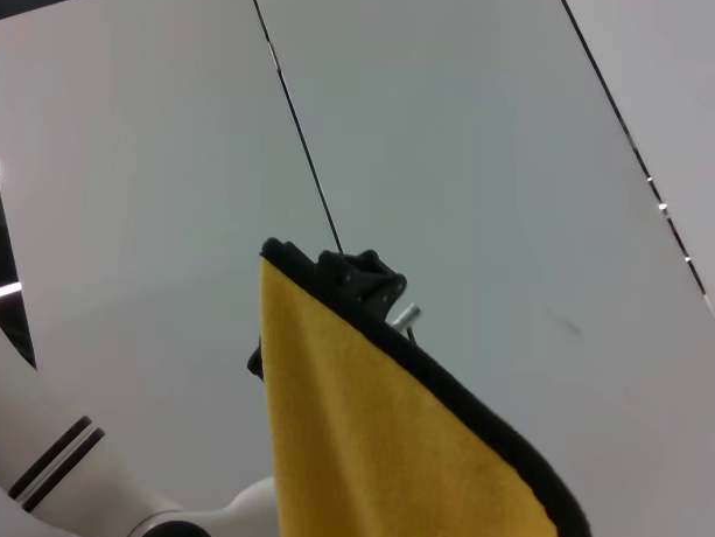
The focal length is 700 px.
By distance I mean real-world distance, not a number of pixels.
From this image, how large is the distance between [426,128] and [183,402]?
447mm

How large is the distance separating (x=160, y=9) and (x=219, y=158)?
24.3 cm

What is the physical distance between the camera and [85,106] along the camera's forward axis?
0.94 m

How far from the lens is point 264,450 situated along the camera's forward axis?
2.651 ft

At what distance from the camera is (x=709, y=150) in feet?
2.55

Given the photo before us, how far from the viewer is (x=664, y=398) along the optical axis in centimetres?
79.2

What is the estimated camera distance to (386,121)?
90.7cm

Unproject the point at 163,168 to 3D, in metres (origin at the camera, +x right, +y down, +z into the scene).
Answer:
(-0.248, -0.128, 0.912)

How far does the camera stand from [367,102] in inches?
36.13

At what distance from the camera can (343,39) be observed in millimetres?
948

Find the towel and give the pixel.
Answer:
[371,453]

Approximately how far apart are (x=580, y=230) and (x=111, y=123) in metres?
0.61

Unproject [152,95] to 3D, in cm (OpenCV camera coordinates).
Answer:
(-27.1, -22.9, 94.4)

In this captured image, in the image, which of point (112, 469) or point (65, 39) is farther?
point (65, 39)

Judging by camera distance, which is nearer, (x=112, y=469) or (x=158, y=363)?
(x=112, y=469)

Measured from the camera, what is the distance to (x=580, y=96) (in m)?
0.90

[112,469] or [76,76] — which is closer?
[112,469]

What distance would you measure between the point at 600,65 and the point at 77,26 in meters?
0.70
